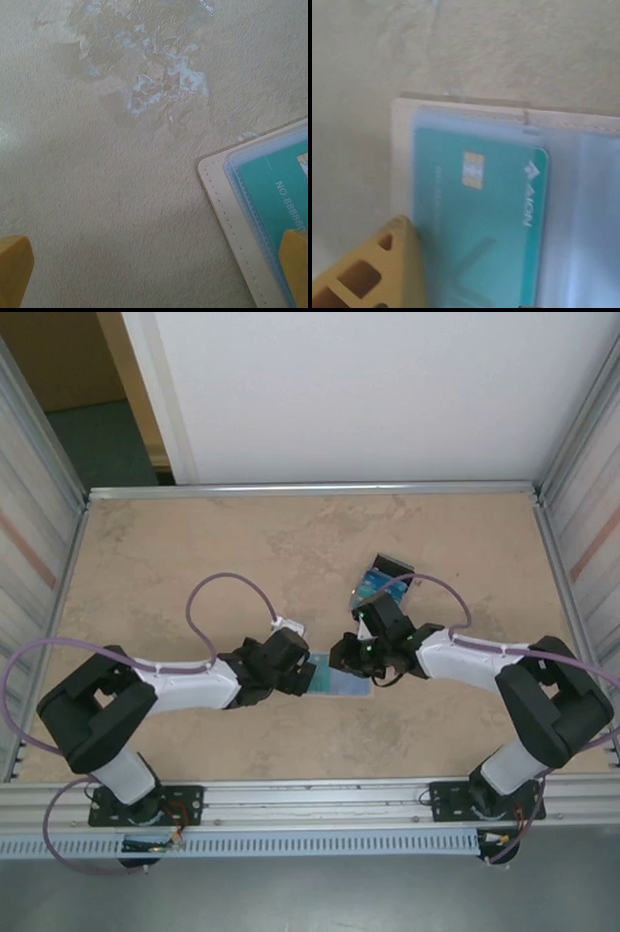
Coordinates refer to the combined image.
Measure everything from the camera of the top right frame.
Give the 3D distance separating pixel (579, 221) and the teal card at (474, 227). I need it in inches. 1.5 inches
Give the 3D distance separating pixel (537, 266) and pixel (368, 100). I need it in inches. 3.8 inches
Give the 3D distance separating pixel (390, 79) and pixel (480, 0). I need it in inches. 2.0 inches
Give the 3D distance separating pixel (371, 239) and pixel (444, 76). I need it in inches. 2.3 inches
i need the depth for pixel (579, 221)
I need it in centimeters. 11.3 centimeters
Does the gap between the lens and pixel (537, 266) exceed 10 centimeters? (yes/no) yes
